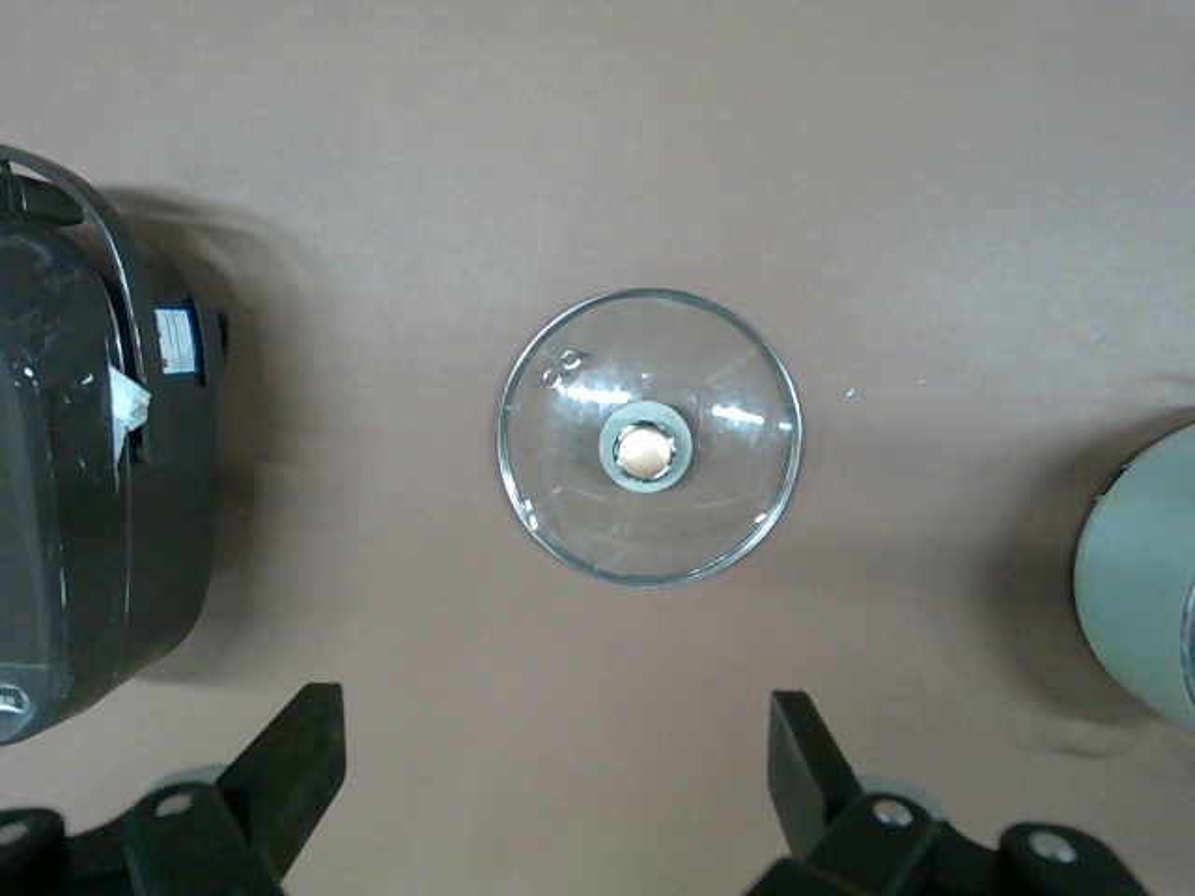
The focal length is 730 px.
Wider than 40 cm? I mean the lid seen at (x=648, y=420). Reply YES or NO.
NO
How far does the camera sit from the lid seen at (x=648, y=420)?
Roughly 53.7 cm from the viewpoint.
